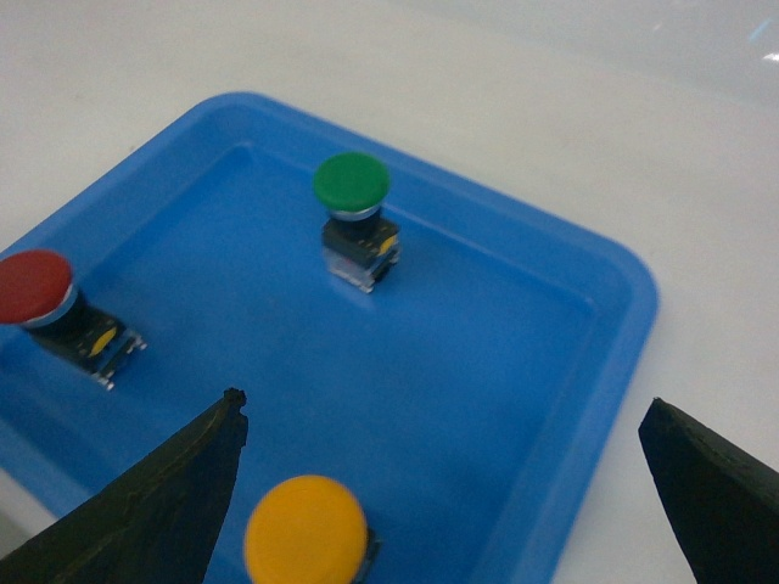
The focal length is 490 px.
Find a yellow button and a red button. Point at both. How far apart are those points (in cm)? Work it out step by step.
Yellow button: at (307, 532), depth: about 15.7 cm
Red button: at (37, 276), depth: about 21.9 cm
Offset across the image: about 15.9 cm
Depth offset = 21.9 - 15.7 = 6.2 cm
Distance = sqrt(offset across the image^2 + depth offset^2) = sqrt(15.9^2 + 6.2^2) = 17.1 cm
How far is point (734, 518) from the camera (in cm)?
7.6
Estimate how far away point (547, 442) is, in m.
0.238
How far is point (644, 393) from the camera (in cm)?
25.9
